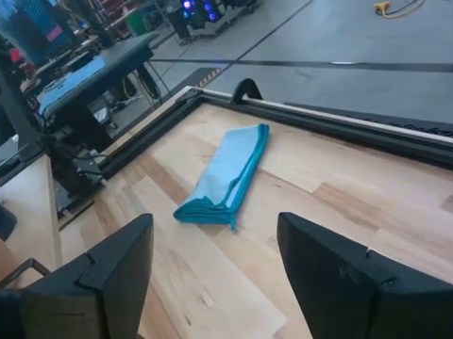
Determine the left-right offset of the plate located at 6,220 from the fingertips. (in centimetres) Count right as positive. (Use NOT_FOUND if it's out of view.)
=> NOT_FOUND
